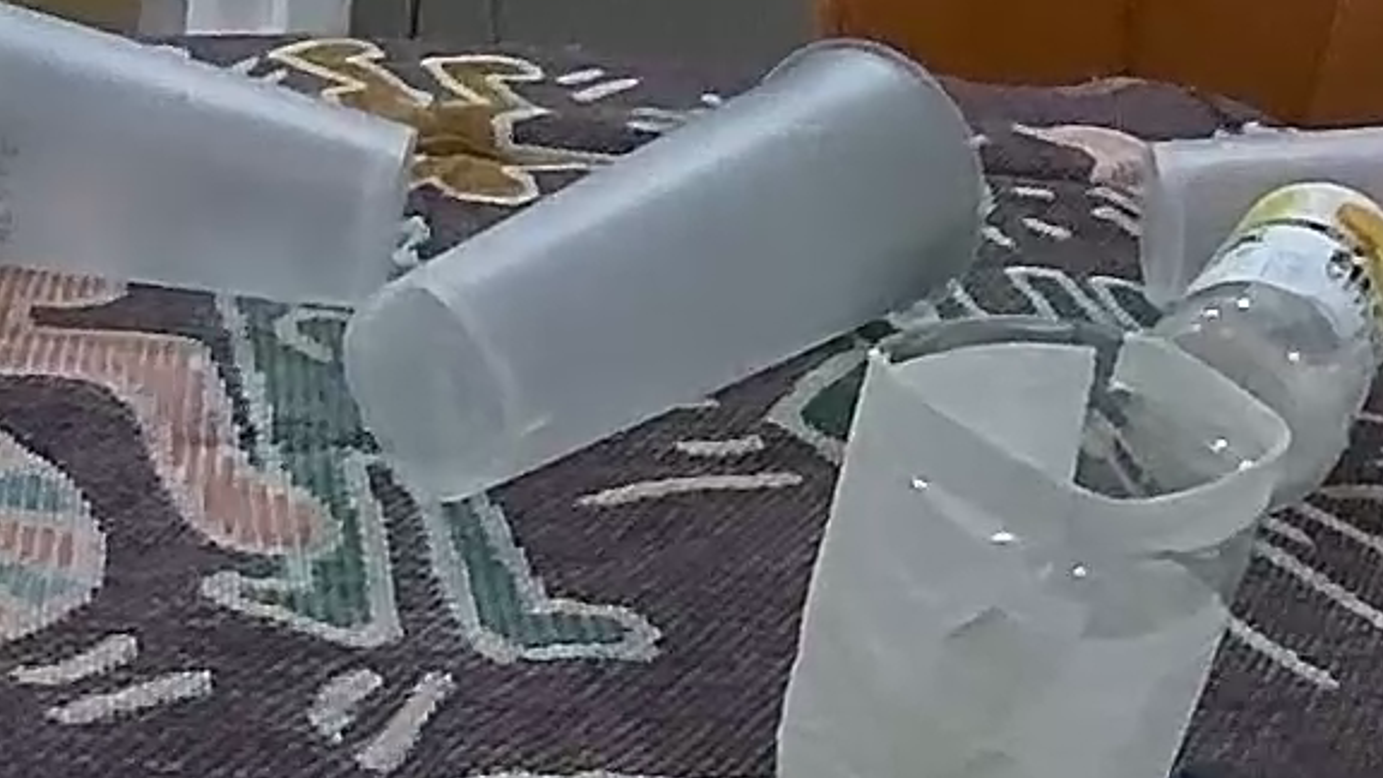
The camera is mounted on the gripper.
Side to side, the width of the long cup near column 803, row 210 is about 67mm.
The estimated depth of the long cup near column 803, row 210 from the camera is 471mm.
